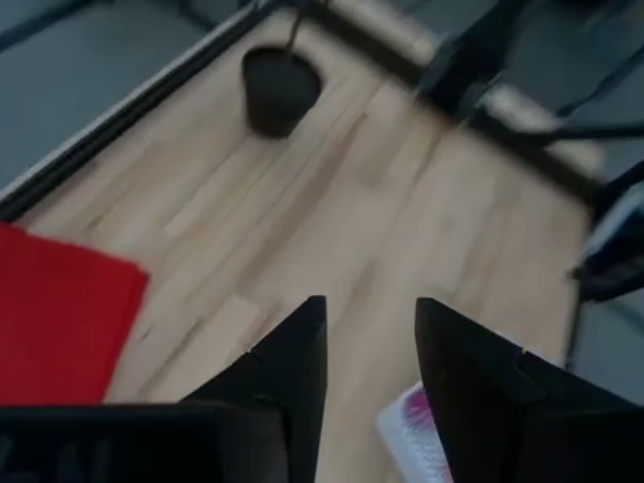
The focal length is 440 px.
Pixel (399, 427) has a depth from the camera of 52.8cm.
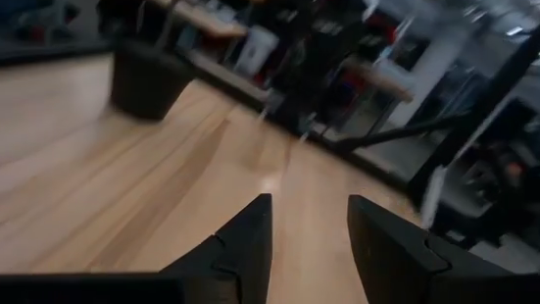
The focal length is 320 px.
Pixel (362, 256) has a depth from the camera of 9.1cm.
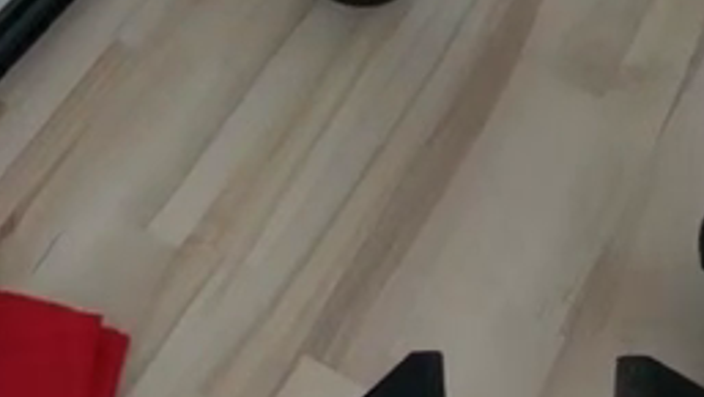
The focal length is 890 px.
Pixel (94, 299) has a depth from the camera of 52.4cm.
